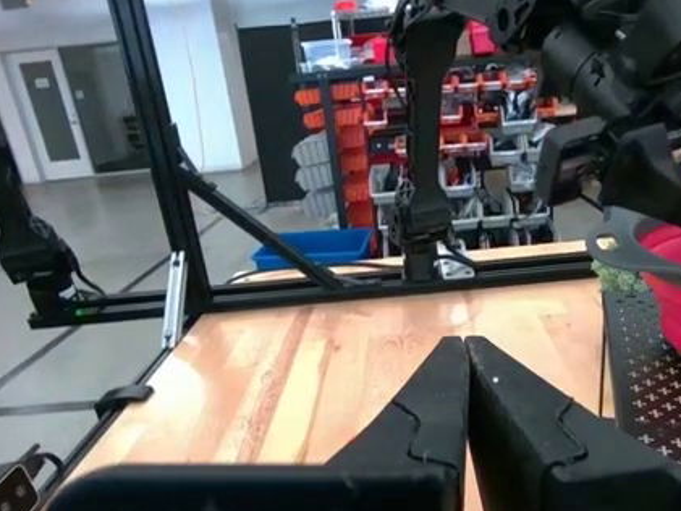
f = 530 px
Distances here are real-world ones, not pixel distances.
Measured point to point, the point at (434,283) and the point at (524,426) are 0.797 m apart.
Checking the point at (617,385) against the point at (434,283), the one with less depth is the point at (617,385).
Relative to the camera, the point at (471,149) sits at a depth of 2.570 m.
